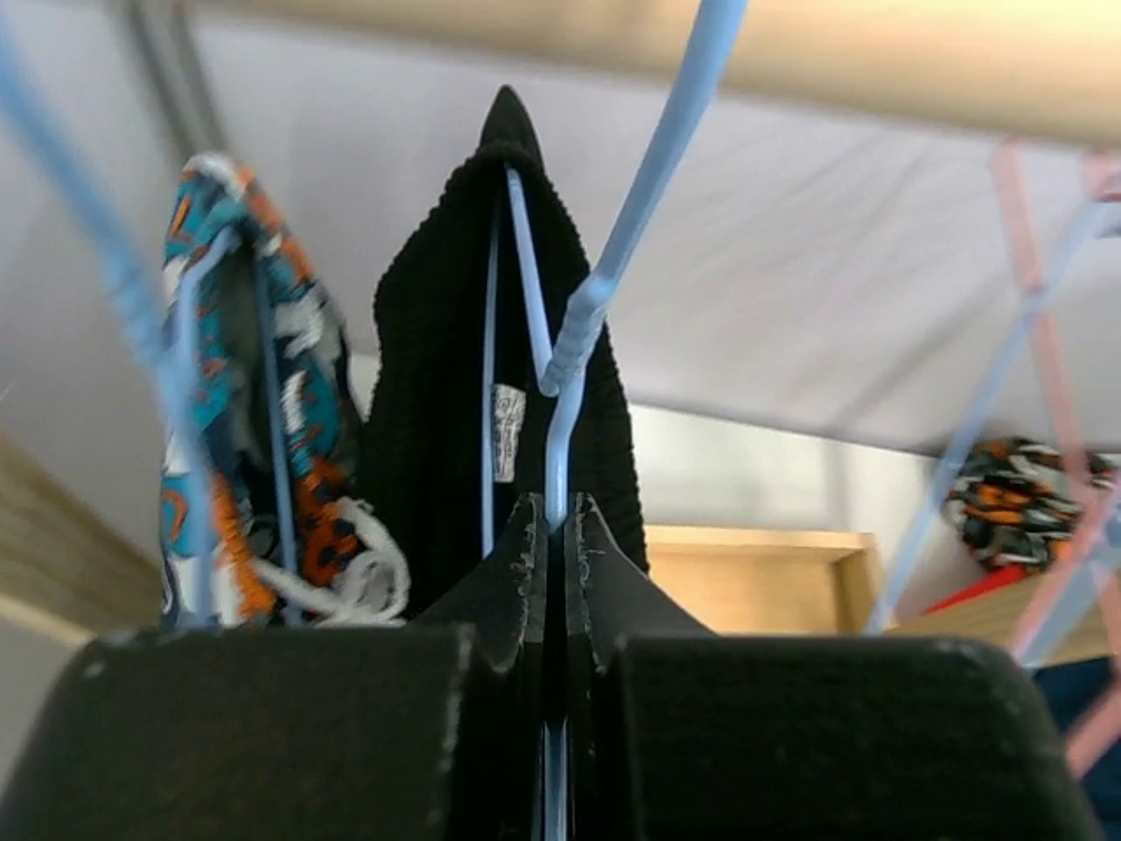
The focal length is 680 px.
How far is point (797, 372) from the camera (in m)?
0.64
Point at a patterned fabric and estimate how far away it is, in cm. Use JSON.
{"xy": [1006, 512], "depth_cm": 64.7}
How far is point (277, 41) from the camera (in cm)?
39.9
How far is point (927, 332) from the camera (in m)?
0.56
